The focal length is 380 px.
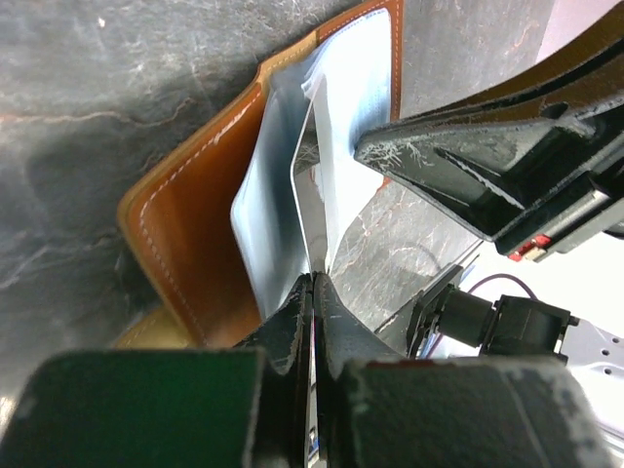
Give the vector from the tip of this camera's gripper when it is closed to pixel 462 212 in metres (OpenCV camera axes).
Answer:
(0.073, -0.031, 0.038)

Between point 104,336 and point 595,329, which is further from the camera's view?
point 595,329

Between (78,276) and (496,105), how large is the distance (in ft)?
0.535

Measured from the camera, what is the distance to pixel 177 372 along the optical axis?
0.033 meters

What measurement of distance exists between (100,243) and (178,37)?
0.189 feet

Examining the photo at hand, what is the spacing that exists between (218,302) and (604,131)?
0.522 feet

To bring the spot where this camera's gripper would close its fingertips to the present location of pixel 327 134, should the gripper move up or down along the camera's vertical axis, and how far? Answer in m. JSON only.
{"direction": "up", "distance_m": 0.060}

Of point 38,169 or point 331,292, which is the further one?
point 331,292

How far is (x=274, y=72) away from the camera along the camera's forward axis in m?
0.128

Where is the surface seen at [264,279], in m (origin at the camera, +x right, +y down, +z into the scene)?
(-0.019, 0.016, 0.137)

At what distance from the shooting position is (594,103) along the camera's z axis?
0.445ft

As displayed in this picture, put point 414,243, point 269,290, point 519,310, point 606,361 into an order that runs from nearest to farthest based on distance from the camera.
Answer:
point 269,290 → point 414,243 → point 606,361 → point 519,310

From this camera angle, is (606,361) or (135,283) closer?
(135,283)

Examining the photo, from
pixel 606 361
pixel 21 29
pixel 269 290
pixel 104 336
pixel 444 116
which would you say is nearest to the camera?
pixel 21 29

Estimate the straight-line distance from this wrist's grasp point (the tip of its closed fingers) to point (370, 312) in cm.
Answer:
16.7

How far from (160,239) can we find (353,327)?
59 mm

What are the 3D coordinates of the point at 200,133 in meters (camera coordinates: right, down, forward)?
(-0.034, -0.030, 0.112)

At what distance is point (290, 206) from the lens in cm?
15.3

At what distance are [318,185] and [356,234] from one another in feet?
0.269

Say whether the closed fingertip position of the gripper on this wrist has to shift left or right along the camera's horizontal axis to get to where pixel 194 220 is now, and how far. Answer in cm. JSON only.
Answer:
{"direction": "left", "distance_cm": 3.6}

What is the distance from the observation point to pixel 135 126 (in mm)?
97

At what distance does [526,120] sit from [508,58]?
0.352 metres

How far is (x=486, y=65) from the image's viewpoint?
1.186 feet

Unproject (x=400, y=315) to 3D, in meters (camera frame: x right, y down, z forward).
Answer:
(0.082, 0.080, 0.379)

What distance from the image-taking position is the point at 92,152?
90 millimetres

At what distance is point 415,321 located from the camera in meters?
0.419

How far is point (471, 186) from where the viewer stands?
0.182 metres
